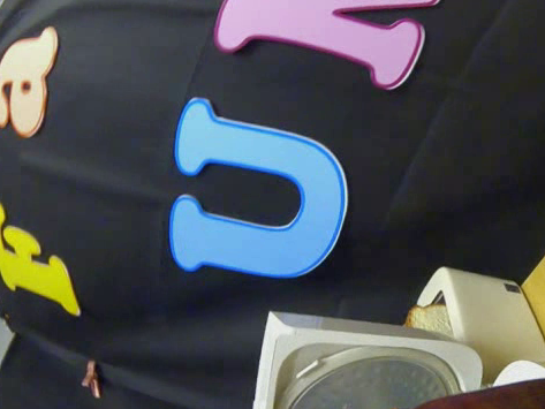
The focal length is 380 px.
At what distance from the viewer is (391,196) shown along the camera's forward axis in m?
0.543

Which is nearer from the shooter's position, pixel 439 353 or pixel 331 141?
pixel 439 353

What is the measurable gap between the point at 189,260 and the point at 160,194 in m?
0.148

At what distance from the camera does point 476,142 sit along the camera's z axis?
0.470 m

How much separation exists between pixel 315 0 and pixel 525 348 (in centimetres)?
60.7

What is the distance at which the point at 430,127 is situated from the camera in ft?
1.576

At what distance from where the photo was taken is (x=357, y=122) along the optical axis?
50.6 centimetres

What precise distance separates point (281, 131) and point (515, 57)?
13.87 inches

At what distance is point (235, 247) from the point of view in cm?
64.4

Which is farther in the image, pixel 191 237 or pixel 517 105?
pixel 191 237

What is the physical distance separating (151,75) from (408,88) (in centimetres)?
39.8

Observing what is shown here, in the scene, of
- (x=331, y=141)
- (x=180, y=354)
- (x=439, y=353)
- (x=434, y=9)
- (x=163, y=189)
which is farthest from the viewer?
(x=180, y=354)

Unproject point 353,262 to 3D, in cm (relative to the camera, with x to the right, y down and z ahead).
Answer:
(13.6, 11.1, 61.1)

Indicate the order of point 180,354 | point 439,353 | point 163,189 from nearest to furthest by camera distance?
point 439,353 → point 163,189 → point 180,354

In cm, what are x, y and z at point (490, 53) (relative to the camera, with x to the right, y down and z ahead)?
(26.8, -24.9, 40.6)

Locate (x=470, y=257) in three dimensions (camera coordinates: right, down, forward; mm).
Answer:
(331, 100, 552)

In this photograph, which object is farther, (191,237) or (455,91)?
(191,237)

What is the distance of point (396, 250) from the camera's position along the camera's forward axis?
58.3 centimetres

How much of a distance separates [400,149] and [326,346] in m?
0.359

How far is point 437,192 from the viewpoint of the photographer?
521mm

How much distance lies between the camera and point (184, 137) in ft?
1.880

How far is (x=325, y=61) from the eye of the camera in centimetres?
47.7

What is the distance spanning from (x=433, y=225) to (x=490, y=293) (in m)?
0.156
